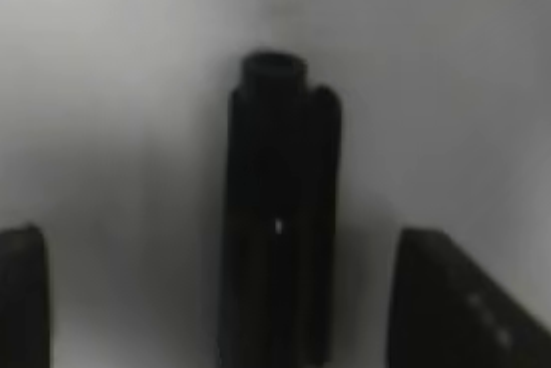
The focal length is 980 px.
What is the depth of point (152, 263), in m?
0.131
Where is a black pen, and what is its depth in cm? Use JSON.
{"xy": [286, 123], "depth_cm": 11.7}
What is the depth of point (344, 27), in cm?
11.8
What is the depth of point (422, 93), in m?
0.120
